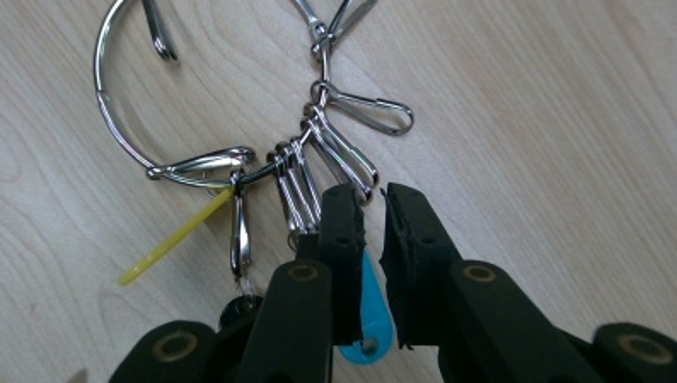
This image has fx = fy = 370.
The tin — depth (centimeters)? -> not in view
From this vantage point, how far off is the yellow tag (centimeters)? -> 13.4cm
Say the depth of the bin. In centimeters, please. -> no bin in this image
